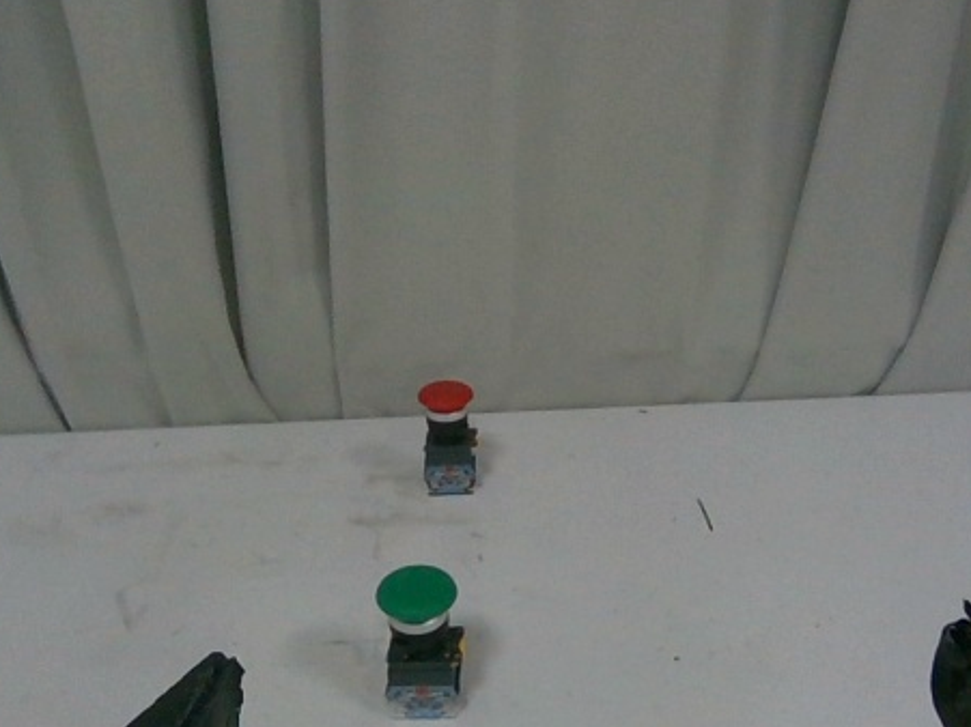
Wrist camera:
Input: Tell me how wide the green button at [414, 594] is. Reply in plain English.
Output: I'd put it at 3.6cm.
